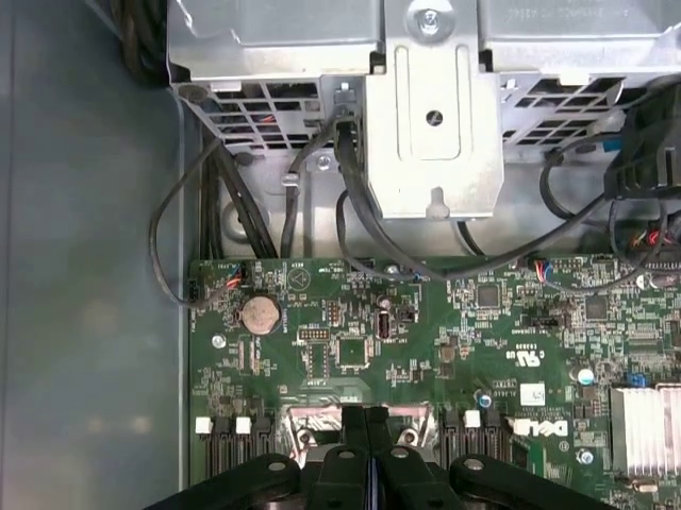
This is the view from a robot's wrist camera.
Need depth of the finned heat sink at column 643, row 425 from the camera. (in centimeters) 21.3 cm.
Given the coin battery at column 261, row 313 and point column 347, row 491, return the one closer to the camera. Point column 347, row 491.
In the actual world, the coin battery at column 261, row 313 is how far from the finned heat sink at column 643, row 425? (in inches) 8.0 in.
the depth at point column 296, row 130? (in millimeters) 210 mm.
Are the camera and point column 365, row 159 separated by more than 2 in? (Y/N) Y.
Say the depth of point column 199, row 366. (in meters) 0.229 m.
